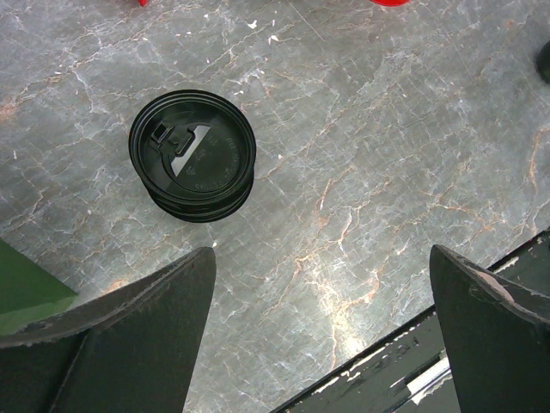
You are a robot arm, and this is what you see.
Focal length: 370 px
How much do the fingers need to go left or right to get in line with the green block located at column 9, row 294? That's 179 mm left.
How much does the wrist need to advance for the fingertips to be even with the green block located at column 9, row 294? Roughly 16 mm ahead of the tips.
